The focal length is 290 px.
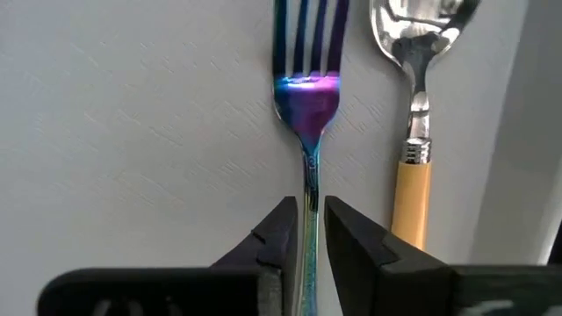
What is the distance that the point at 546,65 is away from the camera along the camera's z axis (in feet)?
0.346

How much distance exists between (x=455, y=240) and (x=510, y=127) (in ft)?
0.174

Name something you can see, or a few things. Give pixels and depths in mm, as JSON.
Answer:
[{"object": "spoon", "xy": [413, 132], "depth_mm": 109}, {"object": "fork", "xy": [306, 96], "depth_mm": 96}]

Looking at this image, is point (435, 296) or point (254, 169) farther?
point (254, 169)

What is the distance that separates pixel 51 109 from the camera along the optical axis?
3.57 inches

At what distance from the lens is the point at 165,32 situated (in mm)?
88

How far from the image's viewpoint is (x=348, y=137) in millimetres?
107

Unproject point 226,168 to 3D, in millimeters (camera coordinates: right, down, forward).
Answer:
(-22, 3, 105)

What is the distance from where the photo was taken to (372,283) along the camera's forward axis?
6.2cm

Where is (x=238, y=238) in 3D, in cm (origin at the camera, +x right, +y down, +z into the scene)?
(-1.9, 3.2, 11.5)

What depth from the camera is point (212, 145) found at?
101 millimetres

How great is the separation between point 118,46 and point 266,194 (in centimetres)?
6.9

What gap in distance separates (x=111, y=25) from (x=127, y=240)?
76 millimetres

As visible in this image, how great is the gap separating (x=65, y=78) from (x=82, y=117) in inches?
0.49

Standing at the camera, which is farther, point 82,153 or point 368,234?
point 82,153

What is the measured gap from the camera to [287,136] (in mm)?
102

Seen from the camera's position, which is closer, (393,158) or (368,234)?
(368,234)

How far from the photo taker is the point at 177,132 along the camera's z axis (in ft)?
0.323
